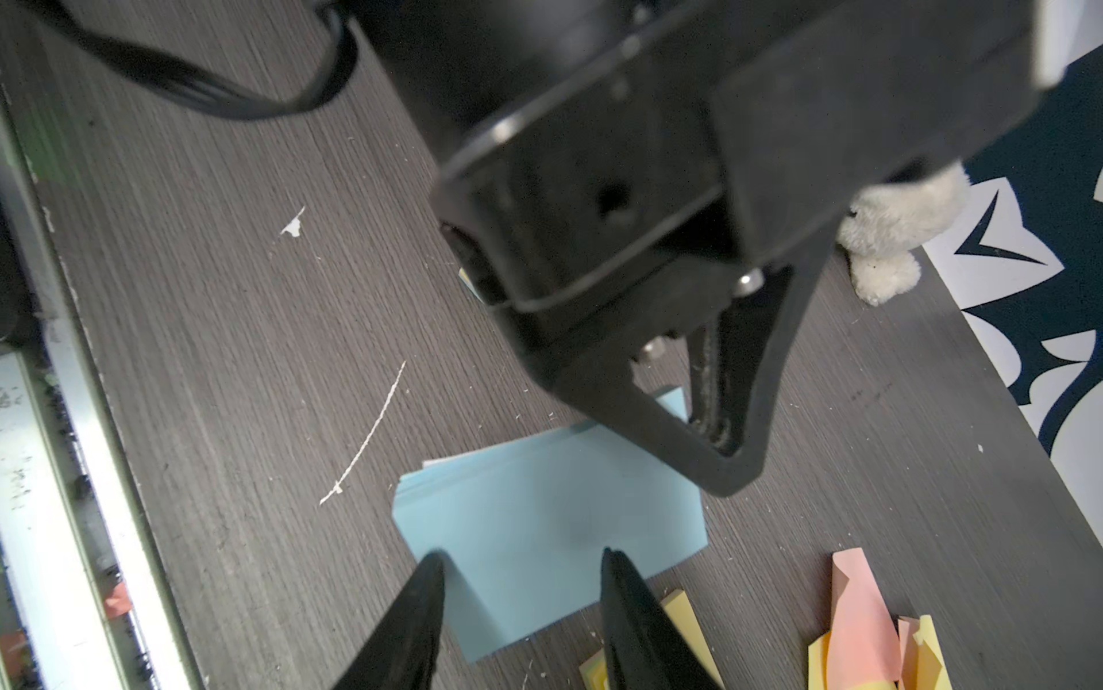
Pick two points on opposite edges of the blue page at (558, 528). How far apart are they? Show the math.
Physical size ≈ 4.8 cm
Edges: (516, 441), (593, 602)
Size in pixels = √((593 - 516)² + (602 - 441)²) = 178 px
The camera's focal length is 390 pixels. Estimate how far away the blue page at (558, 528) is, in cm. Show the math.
Depth = focal length · physical size / size in pixels = 390 · 4.8 / 178 = 10.5 cm
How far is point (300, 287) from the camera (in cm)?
21.4
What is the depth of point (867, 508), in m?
0.307
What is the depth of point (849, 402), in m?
0.332
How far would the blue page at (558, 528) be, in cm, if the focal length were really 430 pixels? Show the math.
Depth = focal length · physical size / size in pixels = 430 · 4.8 / 178 = 11.6 cm
